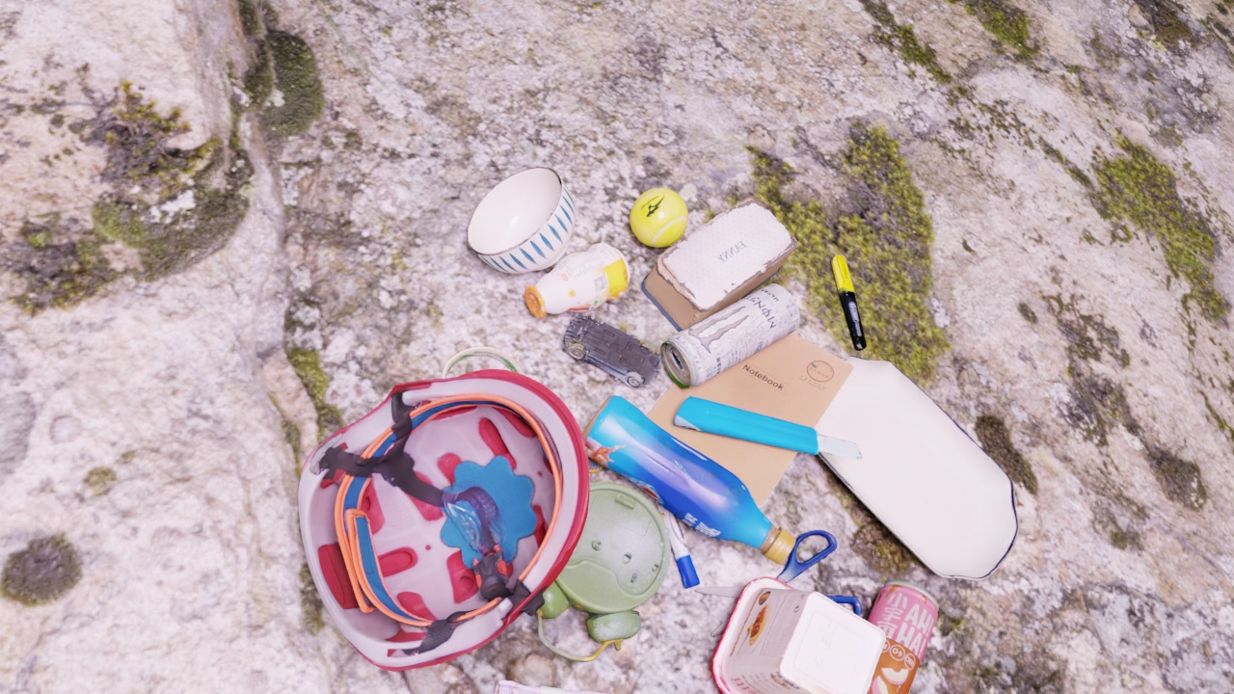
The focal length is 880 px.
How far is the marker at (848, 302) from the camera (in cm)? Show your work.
Opposite edges: (836, 254), (861, 350)
Physical span across the line of sight ≈ 11.7 cm
Apparent span = sqrt((861 - 836)^2 + (350 - 254)^2) = 99 px
Distance from the camera = focal length * physical span / apparent span = 880 * 11.7 / 99 = 104.0 cm
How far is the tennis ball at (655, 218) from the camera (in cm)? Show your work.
Opposite edges: (659, 187), (659, 248)
Physical span across the line of sight ≈ 6.8 cm
Apparent span = 248 - 187 = 61 px
Distance from the camera = focal length * physical span / apparent span = 880 * 6.8 / 61 = 98.1 cm
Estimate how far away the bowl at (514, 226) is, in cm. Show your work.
Opposite edges: (468, 224), (574, 224)
Physical span across the line of sight ≈ 10.8 cm
Apparent span = 574 - 468 = 106 px
Distance from the camera = focal length * physical span / apparent span = 880 * 10.8 / 106 = 89.7 cm
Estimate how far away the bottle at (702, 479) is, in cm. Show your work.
Opposite edges: (592, 419), (789, 554)
Physical span across the line of sight ≈ 22.3 cm
Apparent span = sqrt((789 - 592)^2 + (554 - 419)^2) = 239 px
Distance from the camera = focal length * physical span / apparent span = 880 * 22.3 / 239 = 82.1 cm
